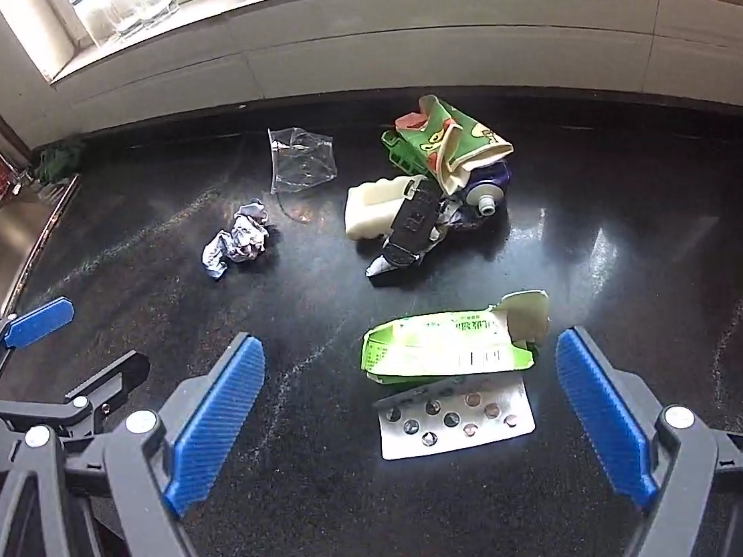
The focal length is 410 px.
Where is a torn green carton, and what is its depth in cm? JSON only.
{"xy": [422, 348], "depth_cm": 26.8}
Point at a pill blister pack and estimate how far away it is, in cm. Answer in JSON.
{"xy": [449, 414], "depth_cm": 27.7}
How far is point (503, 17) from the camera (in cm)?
34.7
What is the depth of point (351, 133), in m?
0.473
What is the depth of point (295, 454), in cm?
27.6
